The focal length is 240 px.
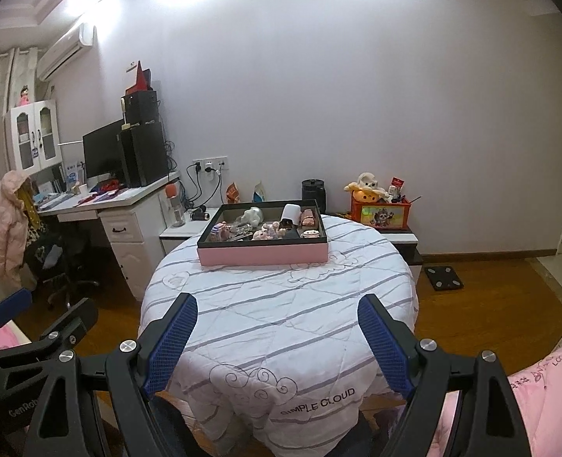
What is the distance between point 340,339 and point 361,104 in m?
1.32

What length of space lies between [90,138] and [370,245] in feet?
6.42

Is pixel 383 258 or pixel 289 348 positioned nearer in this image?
pixel 289 348

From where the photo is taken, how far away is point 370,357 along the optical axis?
0.29 meters

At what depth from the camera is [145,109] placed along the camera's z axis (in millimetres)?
1149

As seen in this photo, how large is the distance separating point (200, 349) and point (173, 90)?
157.4 cm

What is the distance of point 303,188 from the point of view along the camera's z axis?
1376 mm

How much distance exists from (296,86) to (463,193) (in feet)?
4.35

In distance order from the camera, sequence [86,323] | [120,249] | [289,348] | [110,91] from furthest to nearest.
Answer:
[110,91]
[120,249]
[289,348]
[86,323]

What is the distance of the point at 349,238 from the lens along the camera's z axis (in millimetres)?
587

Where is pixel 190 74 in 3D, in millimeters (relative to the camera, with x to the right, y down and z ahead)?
(-568, -989, 1228)

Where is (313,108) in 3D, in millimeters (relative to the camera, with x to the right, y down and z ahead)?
(189, -700, 1270)

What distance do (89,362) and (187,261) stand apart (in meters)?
0.50

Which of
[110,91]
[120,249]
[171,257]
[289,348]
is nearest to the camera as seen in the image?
[289,348]

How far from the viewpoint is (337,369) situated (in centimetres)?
27.7

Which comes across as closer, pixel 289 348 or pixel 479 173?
pixel 289 348

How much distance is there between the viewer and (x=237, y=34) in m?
1.10

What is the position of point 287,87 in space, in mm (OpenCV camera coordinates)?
(41, -821, 1231)

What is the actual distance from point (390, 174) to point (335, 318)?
50.24 inches

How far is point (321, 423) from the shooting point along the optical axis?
0.25 metres

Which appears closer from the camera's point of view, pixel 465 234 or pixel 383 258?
pixel 383 258

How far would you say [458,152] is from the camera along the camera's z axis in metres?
1.22

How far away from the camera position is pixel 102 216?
1112 millimetres
